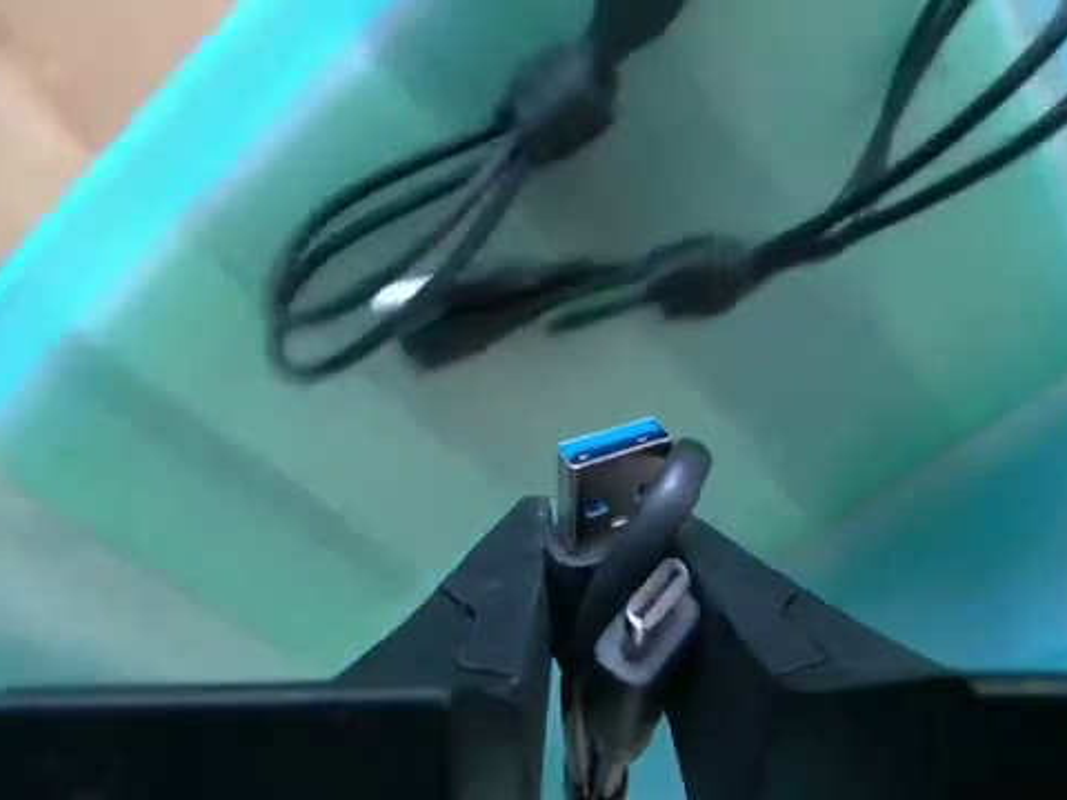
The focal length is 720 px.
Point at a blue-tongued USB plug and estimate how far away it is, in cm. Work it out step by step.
Location: (610, 472)
Opposite edges: (559, 498), (663, 468)
Apparent size = sqrt((663 - 559)^2 + (498 - 468)^2) = 108 px
True size: about 1.3 cm
Distance from the camera = focal length * true size / apparent size = 720 * 1.3 / 108 = 8.7 cm
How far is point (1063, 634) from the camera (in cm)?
15.6
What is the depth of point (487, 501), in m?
0.20
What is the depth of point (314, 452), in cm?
18.7
